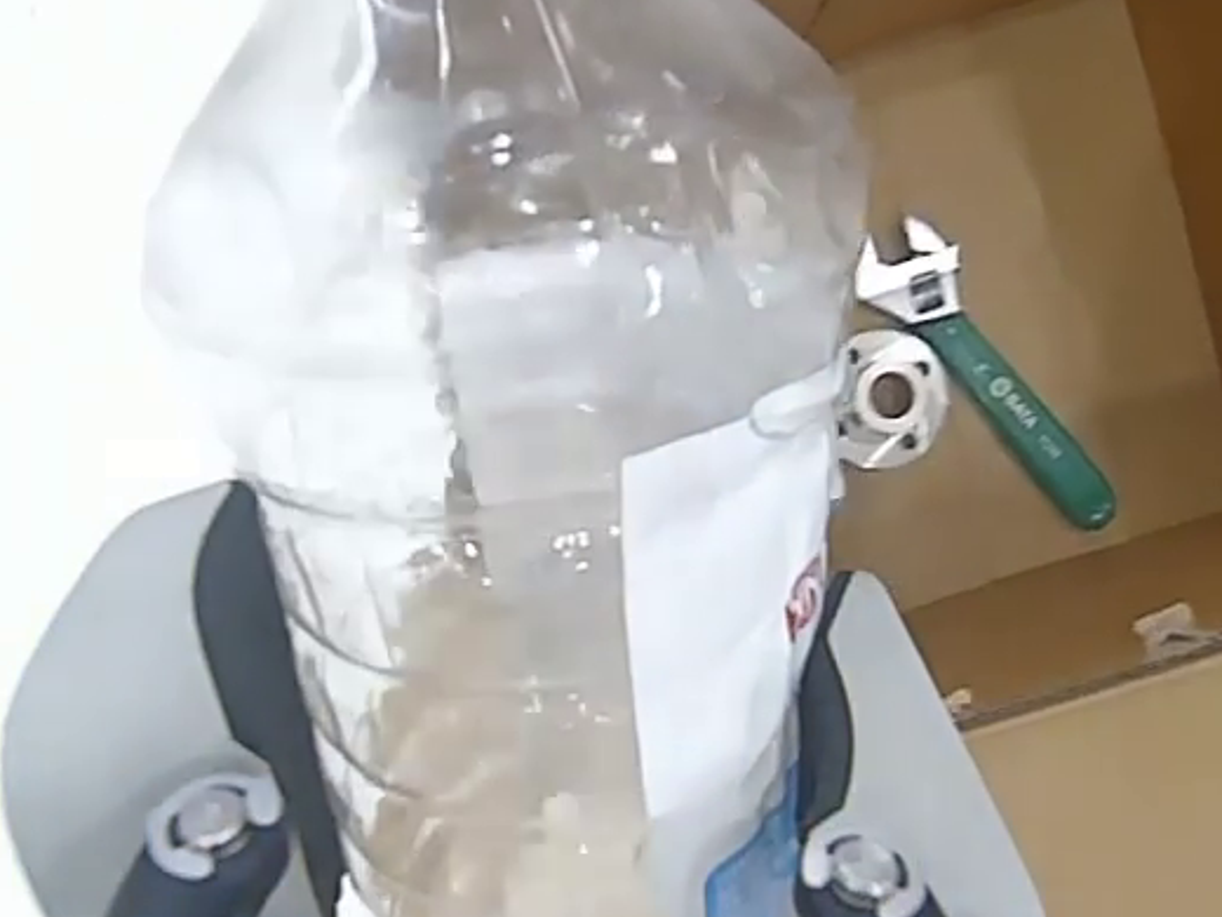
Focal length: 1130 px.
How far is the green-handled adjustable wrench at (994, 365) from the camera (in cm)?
44.7
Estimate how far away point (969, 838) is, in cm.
9.8
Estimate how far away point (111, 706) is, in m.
0.101
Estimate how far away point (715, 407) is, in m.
0.094
